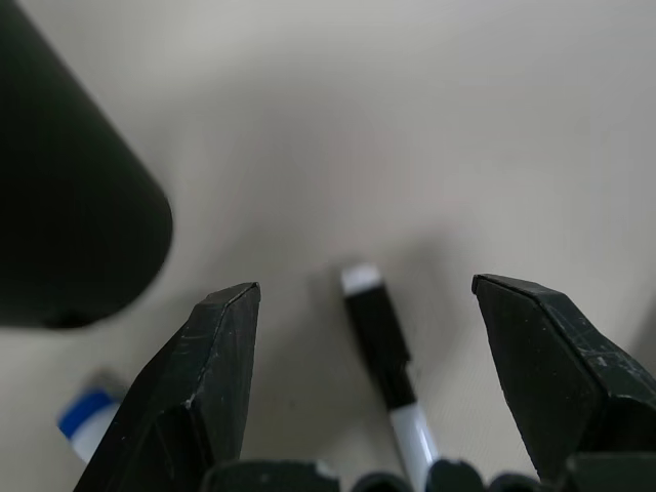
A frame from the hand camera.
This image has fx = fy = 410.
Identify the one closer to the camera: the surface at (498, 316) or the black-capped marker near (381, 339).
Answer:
the surface at (498, 316)
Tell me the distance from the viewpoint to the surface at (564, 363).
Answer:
~6.7 centimeters
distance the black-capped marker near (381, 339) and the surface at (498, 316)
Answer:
~4.4 centimeters
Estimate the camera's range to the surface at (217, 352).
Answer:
~6.8 centimeters
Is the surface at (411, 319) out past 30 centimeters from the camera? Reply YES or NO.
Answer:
NO
